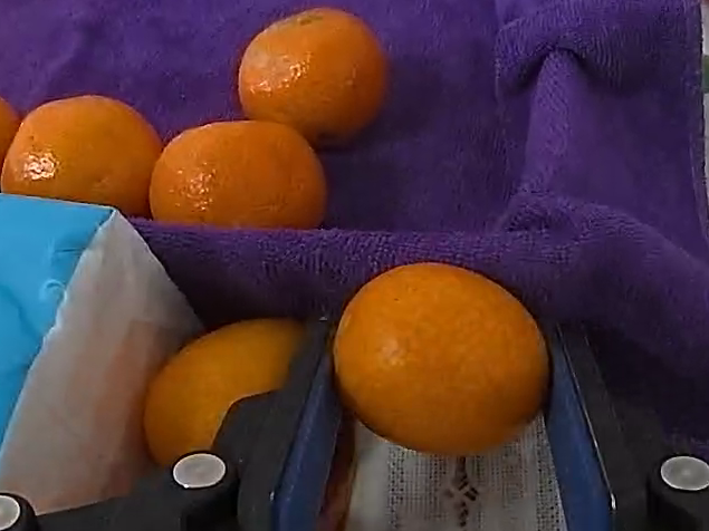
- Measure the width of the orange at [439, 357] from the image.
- 34 mm.
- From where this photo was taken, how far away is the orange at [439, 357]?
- 99 mm.
